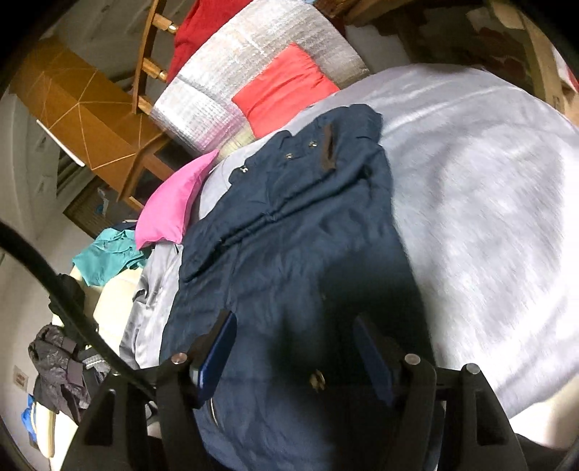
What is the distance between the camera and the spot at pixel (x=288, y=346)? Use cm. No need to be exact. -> around 18 cm
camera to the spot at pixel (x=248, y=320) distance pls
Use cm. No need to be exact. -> around 23 cm
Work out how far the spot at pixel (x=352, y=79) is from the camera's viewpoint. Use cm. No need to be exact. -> around 74 cm
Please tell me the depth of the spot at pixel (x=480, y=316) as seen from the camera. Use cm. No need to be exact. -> around 10 cm
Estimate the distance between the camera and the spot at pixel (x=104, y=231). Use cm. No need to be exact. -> around 89 cm
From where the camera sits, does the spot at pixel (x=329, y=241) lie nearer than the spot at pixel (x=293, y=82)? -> yes
